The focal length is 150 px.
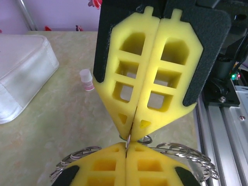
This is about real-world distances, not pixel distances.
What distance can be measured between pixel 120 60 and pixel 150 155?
0.05 meters

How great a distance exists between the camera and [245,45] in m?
0.28

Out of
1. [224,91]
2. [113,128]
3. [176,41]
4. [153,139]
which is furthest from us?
[224,91]

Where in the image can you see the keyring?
(182, 150)

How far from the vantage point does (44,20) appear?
73.2cm

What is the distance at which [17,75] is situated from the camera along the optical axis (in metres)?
0.34

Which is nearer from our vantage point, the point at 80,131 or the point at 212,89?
the point at 80,131

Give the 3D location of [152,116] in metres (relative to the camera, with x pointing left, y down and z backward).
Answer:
(-0.014, 0.012, -0.078)

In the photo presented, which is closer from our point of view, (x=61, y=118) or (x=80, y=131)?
(x=80, y=131)

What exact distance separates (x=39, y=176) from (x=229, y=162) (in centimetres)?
31.8

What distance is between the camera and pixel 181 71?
0.07 m

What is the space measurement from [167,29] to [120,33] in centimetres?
2.1

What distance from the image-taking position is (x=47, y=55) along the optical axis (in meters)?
0.42

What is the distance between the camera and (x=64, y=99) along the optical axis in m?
0.38

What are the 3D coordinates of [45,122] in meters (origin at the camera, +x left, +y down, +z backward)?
(0.174, 0.066, -0.333)

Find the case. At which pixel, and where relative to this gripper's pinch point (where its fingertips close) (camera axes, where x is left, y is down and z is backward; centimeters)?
(19, 74), offset (23.7, -7.2, -24.5)

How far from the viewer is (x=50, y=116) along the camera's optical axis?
34.5cm

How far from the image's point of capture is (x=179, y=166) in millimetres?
63

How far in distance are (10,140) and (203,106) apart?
0.41 m
